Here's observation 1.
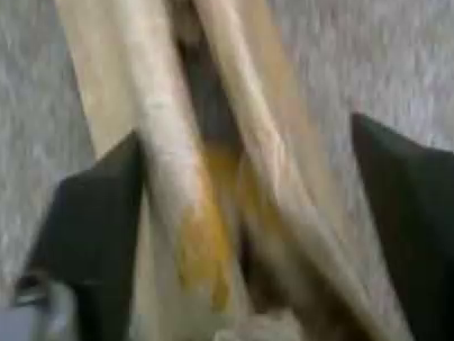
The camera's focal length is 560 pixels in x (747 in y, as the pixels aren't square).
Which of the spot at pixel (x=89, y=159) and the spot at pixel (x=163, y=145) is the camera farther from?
The spot at pixel (x=89, y=159).
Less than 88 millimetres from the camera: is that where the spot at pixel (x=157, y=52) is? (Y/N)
N.
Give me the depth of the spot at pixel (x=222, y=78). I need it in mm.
Roughly 134 millimetres.
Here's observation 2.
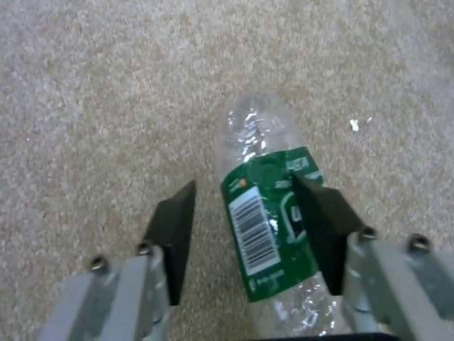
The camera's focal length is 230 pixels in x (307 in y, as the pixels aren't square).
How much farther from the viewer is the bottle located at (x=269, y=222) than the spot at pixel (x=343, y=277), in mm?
Roughly 31 millimetres.
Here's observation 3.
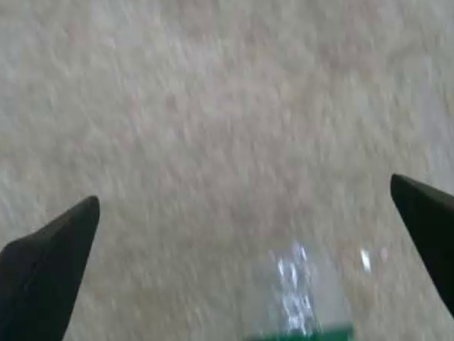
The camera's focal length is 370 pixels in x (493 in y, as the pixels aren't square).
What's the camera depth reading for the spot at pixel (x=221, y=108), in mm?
Roughly 280 millimetres.
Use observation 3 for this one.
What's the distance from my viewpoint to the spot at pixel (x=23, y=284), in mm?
Roughly 82 millimetres.
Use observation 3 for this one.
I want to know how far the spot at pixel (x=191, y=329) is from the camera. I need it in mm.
Roughly 222 millimetres.
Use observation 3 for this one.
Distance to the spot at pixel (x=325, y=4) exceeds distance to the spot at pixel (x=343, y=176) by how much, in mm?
Roughly 63 millimetres.
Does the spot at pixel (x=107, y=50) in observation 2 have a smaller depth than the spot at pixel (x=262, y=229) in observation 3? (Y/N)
Y.
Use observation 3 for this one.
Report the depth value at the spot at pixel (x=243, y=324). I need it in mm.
Roughly 233 millimetres.
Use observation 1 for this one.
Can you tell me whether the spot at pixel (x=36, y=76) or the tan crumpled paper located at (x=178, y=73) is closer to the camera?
The tan crumpled paper located at (x=178, y=73).
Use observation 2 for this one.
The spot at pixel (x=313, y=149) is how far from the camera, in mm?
Roughly 194 millimetres.
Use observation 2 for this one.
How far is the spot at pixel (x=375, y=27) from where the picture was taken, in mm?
Roughly 254 millimetres.
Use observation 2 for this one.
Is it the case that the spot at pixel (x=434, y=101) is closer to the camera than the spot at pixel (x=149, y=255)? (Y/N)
N.
